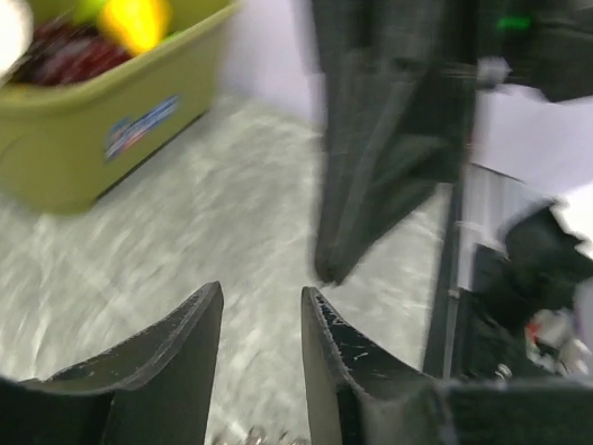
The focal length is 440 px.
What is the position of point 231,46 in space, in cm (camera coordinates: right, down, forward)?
(-10.6, -28.3, 71.9)

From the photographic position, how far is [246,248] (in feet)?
1.662

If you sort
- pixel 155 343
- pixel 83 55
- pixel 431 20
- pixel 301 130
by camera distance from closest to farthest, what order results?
pixel 155 343
pixel 431 20
pixel 83 55
pixel 301 130

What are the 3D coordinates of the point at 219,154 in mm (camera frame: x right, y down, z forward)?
(-106, -92, 606)

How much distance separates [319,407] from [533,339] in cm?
50.1

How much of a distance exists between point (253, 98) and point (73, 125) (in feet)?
1.237

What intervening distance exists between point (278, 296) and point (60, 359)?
0.217m

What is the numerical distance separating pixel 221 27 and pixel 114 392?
549mm

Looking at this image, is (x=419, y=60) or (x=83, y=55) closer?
(x=419, y=60)

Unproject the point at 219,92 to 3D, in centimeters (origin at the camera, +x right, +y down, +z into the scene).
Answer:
(-12.2, -20.5, 70.6)

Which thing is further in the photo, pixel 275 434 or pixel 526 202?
pixel 526 202

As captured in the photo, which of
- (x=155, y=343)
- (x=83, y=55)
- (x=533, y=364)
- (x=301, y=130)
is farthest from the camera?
(x=301, y=130)

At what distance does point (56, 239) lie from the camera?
453 mm

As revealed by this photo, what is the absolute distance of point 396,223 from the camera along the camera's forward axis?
0.631ft

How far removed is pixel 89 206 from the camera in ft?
1.592

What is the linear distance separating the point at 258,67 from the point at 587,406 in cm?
74.9

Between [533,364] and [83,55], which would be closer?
[533,364]

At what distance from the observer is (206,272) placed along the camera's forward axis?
0.471m

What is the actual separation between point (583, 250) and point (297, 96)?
48.5 cm

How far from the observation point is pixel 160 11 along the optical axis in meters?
0.583

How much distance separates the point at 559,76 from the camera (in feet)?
0.791

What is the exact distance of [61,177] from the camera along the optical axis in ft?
1.381

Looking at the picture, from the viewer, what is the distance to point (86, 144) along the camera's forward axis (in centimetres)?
41.1
